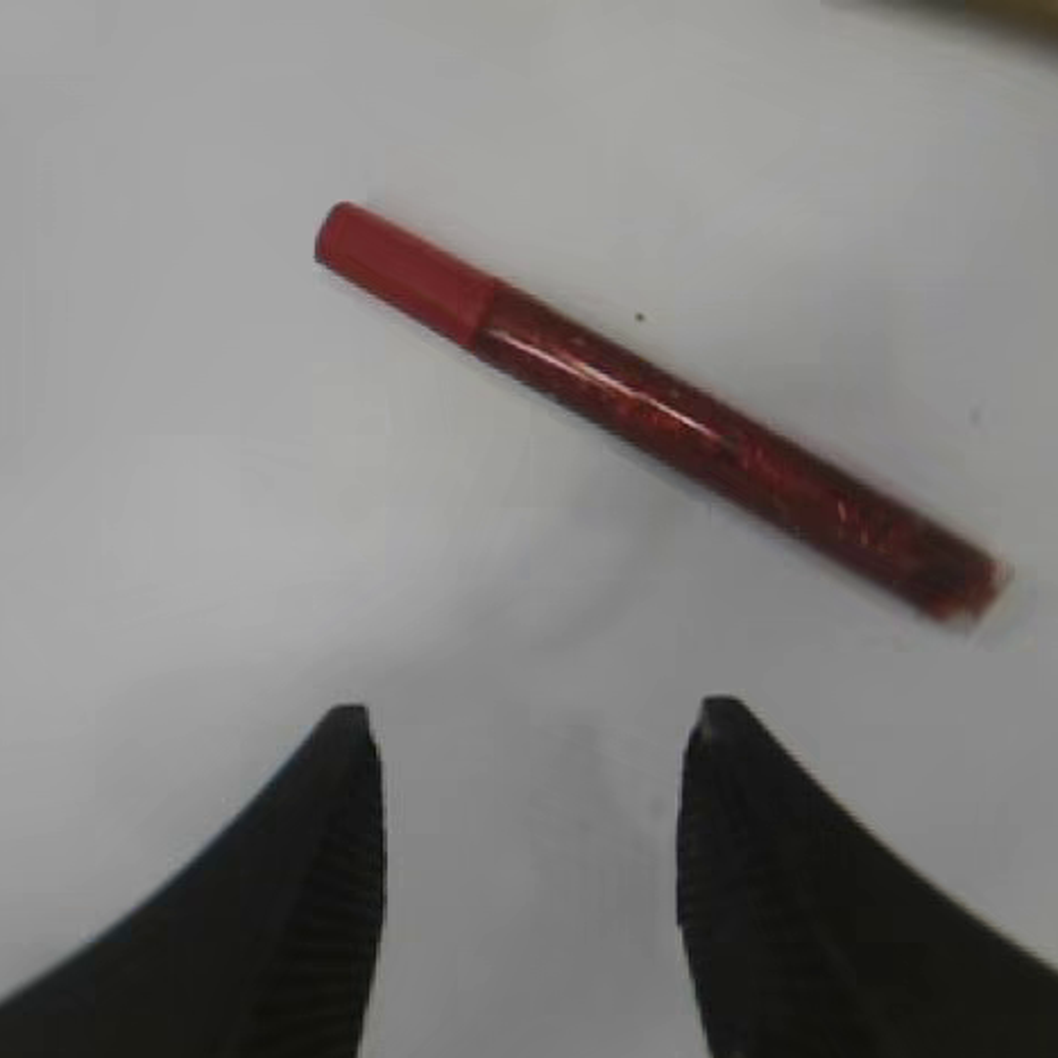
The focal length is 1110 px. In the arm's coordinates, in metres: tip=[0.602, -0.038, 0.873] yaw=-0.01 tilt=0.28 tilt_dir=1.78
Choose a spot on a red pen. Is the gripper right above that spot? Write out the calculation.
Red pen: at (655, 417)
Where the gripper would land: (544, 571)
Error right in the picture ≈ 0.020 m
Error up in the picture ≈ 0.029 m
Picture right, in the arm's axes = (cos(yaw), sin(yaw)) = (cos(-0.01), sin(-0.01)) = (1.000, -0.010)
Picture up, in the arm's axes = (-sin(yaw), cos(yaw)) = (0.010, 1.000)
Move = error right · picture right + error up · picture up = 0.020 · (1.000, -0.010) + 0.029 · (0.010, 1.000) = (0.020, 0.029) m
Target = tip + move = (0.602, -0.038) + (0.020, 0.029) = (0.622, -0.009) m
Distance to move = √(0.020² + 0.029²) = 0.035 m
Lined up (within 0.02 m)? 0.035 ≥ 0.02, so no
